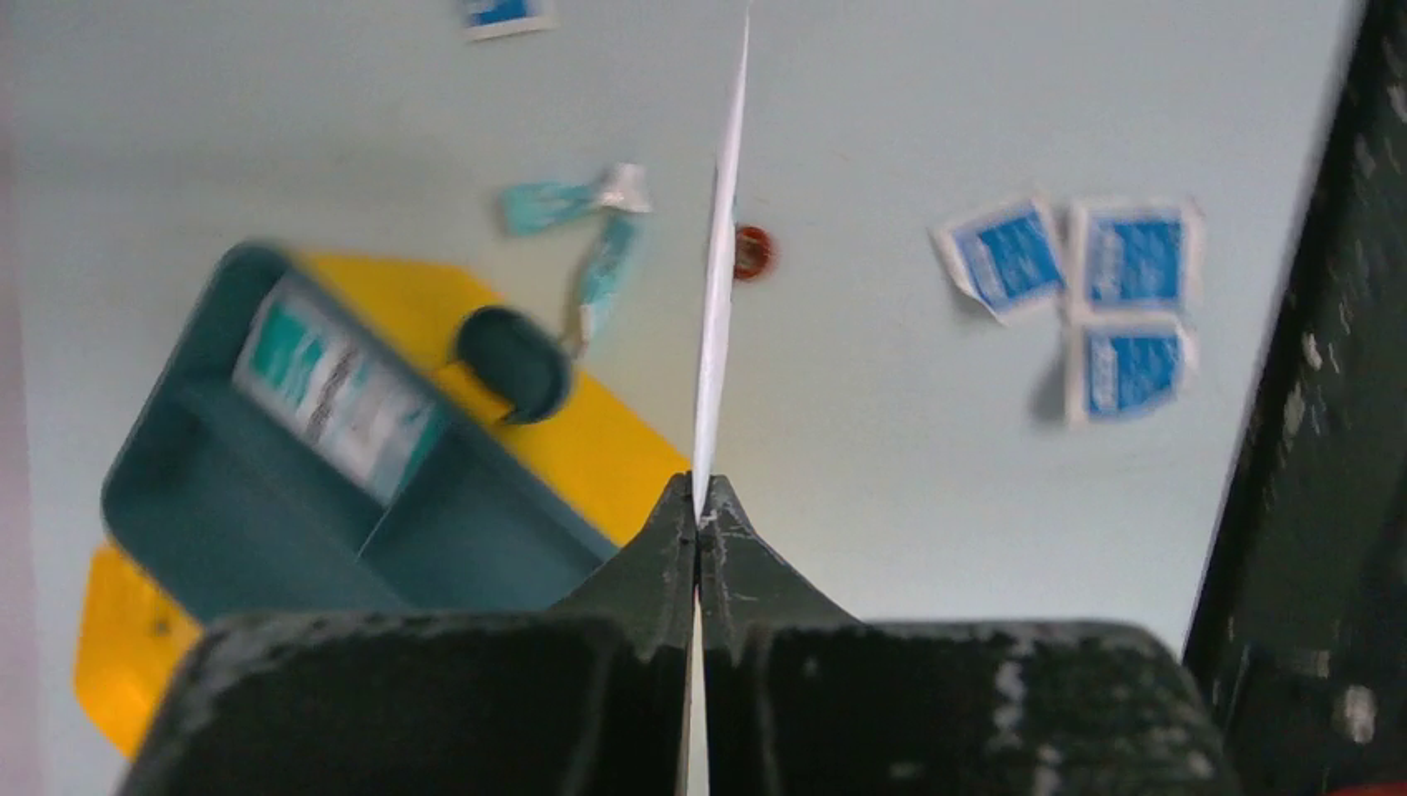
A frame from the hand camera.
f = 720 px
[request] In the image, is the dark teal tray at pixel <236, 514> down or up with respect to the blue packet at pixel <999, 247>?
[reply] down
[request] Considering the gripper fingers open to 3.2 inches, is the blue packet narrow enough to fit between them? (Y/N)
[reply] Y
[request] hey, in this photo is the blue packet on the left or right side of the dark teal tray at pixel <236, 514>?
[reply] right
